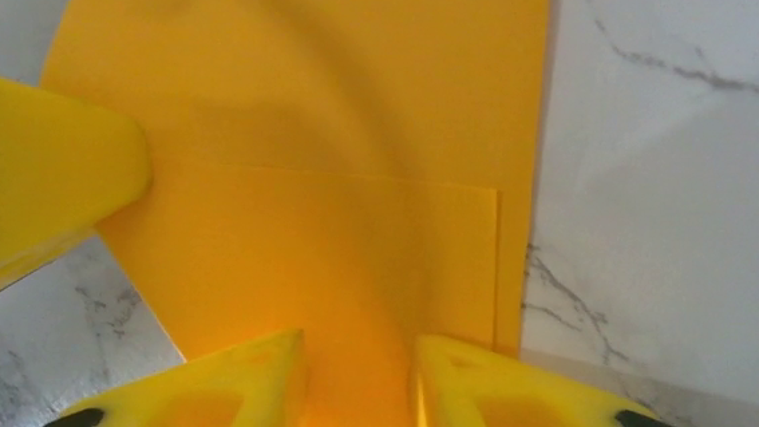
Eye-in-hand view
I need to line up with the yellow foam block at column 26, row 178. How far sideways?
5cm to the left.
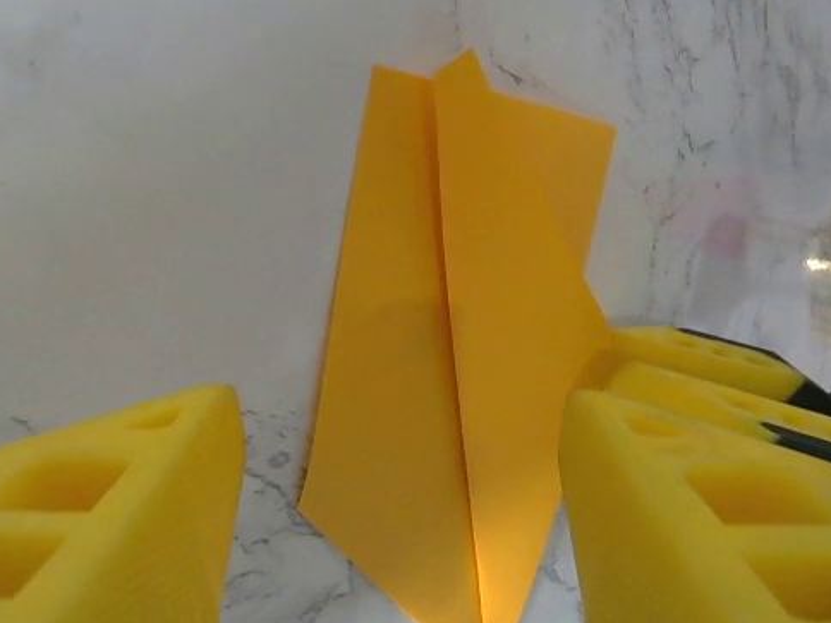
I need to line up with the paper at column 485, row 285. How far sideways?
2cm to the right.
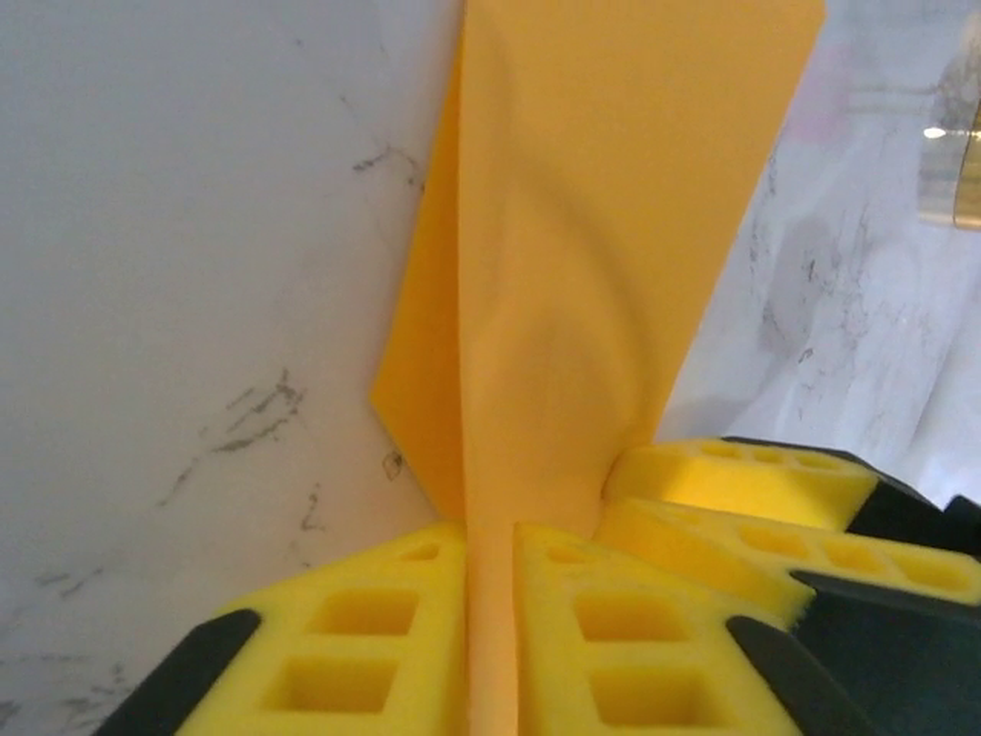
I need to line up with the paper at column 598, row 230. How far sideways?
2cm to the right.
